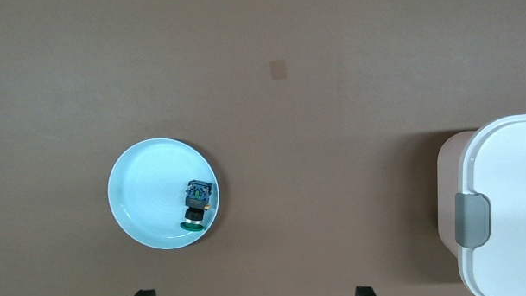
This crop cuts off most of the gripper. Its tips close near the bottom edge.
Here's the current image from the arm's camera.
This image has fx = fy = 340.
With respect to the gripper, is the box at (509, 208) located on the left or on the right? Right, as far as I can tell.
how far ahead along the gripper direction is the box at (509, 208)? 22 centimetres.
